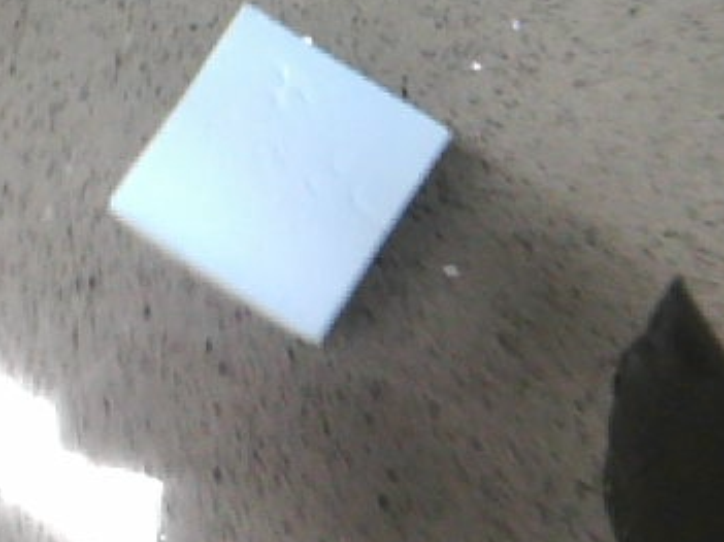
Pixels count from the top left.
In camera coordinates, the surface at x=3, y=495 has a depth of 27.8 centimeters.
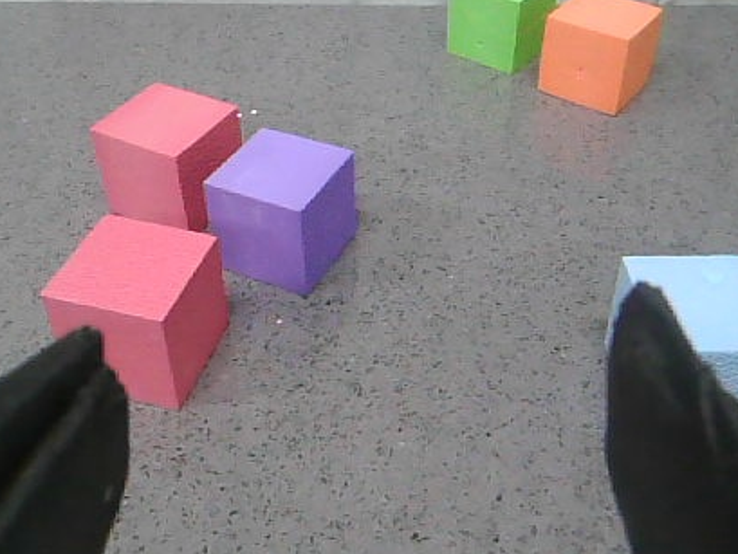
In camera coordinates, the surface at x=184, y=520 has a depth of 39.0 centimeters.
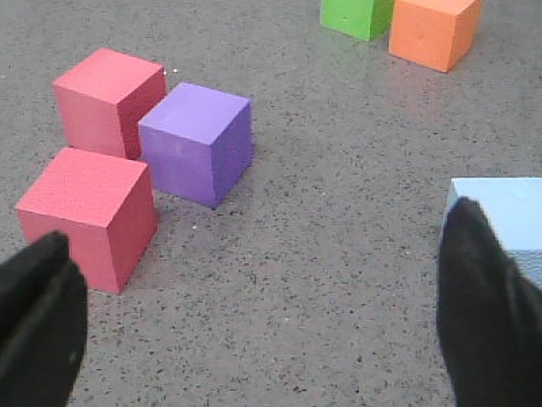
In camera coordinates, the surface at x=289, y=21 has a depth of 69.8 centimeters.
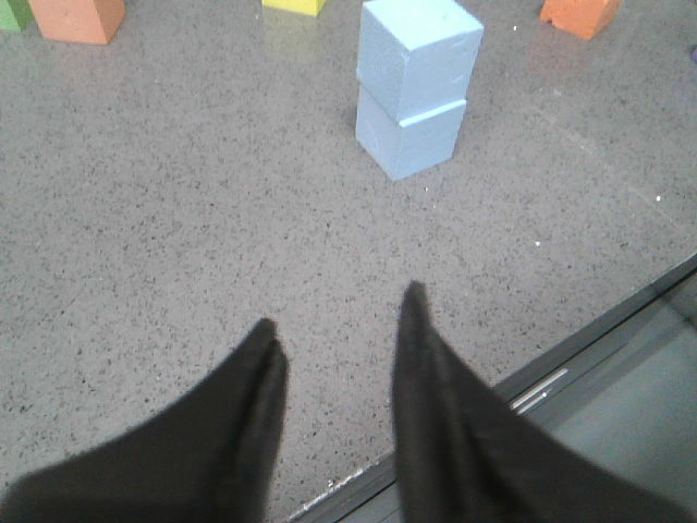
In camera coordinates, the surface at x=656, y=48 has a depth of 56.3 centimeters.
